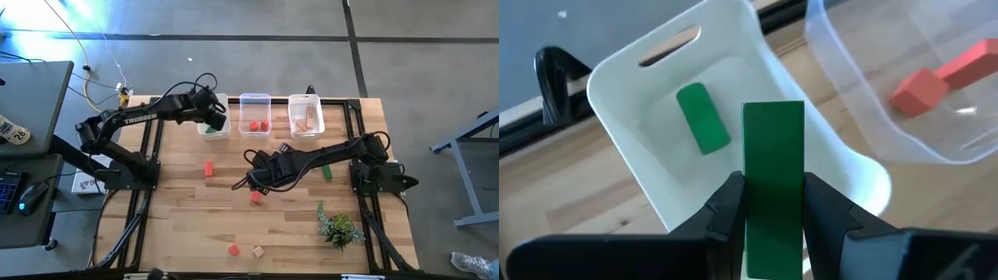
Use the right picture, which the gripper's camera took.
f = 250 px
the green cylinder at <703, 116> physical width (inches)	1.1
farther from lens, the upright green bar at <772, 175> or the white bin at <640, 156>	white bin
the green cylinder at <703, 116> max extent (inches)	2.6
